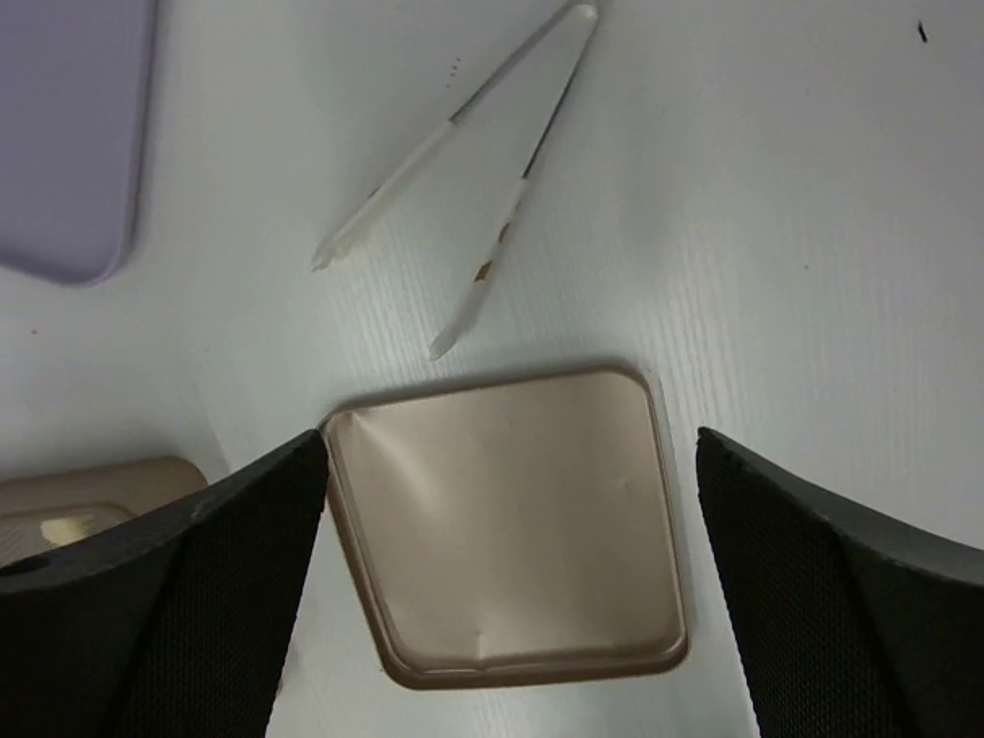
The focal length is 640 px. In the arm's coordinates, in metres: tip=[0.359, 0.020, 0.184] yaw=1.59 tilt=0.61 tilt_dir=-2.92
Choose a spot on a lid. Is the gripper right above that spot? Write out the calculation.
Lid: at (503, 514)
Spot straight below the gripper: (557, 296)
Error right in the picture ~ -0.028 m
Error up in the picture ~ -0.123 m
Picture right, in the arm's axes = (cos(yaw), sin(yaw)) = (cos(1.59), sin(1.59)) = (-0.019, 1.000)
Picture up, in the arm's axes = (-sin(yaw), cos(yaw)) = (-1.000, -0.019)
Move = error right * picture right + error up * picture up = -0.028 * (-0.019, 1.000) + (-0.123) * (-1.000, -0.019) = (0.124, -0.026) m
Target = tip + move = (0.359, 0.020) + (0.124, -0.026) = (0.483, -0.006) m
Distance to move = sqrt(0.124**2 + (-0.026)**2) = 0.127 m
Lined up (within 0.02 m)? 0.127 >= 0.02, so no
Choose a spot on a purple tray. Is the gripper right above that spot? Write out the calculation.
Purple tray: at (75, 18)
Spot straight below the gripper: (557, 296)
Error right in the picture ~ -0.235 m
Error up in the picture ~ 0.133 m
Picture right, in the arm's axes = (cos(yaw), sin(yaw)) = (cos(1.59), sin(1.59)) = (-0.019, 1.000)
Picture up, in the arm's axes = (-sin(yaw), cos(yaw)) = (-1.000, -0.019)
Move = error right * picture right + error up * picture up = -0.235 * (-0.019, 1.000) + 0.133 * (-1.000, -0.019) = (-0.129, -0.238) m
Target = tip + move = (0.359, 0.020) + (-0.129, -0.238) = (0.230, -0.218) m
Distance to move = sqrt((-0.129)**2 + (-0.238)**2) = 0.271 m
Lined up (within 0.02 m)? 0.271 >= 0.02, so no
